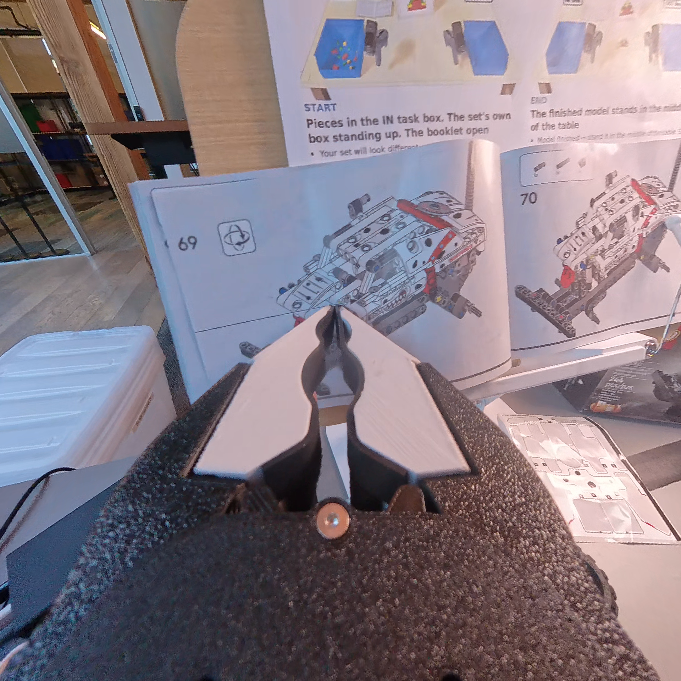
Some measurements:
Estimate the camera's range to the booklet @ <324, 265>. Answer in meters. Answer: Roughly 0.150 m.
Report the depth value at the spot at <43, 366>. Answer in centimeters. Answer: Roughly 85.9 cm.
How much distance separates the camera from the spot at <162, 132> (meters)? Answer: Roughly 1.011 m.
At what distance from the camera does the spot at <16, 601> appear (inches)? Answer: Roughly 8.2 in.
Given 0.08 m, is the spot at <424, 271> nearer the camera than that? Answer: No.
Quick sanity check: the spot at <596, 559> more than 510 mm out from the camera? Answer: No.
